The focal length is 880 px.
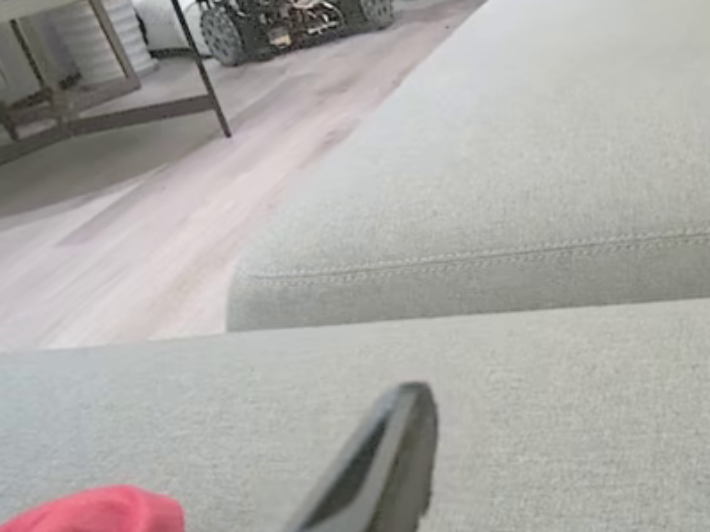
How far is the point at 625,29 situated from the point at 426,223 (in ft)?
1.444

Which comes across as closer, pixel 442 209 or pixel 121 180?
pixel 442 209

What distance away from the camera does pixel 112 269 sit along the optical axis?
1842 millimetres

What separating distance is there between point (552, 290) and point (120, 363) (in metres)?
0.271

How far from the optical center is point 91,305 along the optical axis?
1717 mm

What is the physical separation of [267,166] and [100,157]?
697 mm

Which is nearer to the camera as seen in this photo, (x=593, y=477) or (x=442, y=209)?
(x=593, y=477)

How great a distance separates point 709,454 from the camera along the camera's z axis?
0.949 ft

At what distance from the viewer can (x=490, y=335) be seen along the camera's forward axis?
43.8 cm

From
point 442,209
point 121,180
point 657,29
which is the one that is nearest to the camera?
point 442,209

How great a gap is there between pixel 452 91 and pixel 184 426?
553 millimetres

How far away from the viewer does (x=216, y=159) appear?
237.9cm

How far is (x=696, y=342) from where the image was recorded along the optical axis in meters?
0.370

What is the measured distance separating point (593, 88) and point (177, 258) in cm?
116.1

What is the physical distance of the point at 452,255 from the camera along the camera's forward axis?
25.12 inches

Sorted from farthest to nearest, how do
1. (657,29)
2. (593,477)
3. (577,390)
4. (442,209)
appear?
(657,29)
(442,209)
(577,390)
(593,477)

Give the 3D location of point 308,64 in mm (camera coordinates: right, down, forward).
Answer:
(-137, -671, 3157)

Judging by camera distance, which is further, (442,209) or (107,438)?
(442,209)

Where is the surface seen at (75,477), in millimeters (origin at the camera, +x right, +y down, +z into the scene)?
(-119, 94, 424)

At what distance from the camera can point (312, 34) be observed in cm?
346.4

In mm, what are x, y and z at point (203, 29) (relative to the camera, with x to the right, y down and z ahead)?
(-523, -862, 3559)

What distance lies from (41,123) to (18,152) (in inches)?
25.34

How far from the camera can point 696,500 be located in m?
0.271
